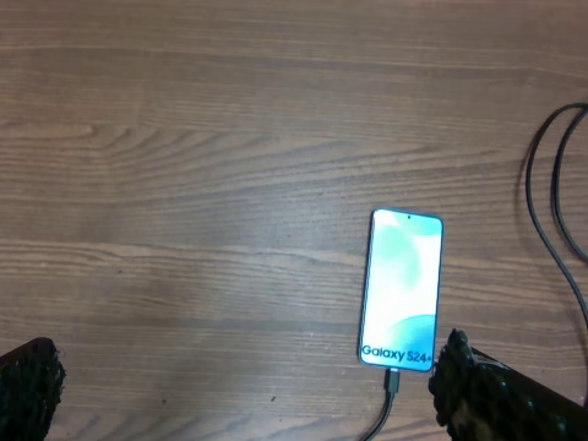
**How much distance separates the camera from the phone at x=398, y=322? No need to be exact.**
0.40 m.

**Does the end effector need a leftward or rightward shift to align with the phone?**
Right.

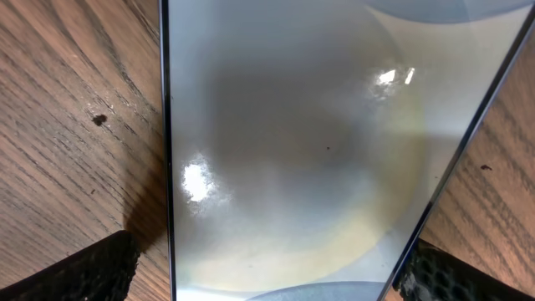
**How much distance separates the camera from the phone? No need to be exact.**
0.07 m.

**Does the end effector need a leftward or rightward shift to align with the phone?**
Right.

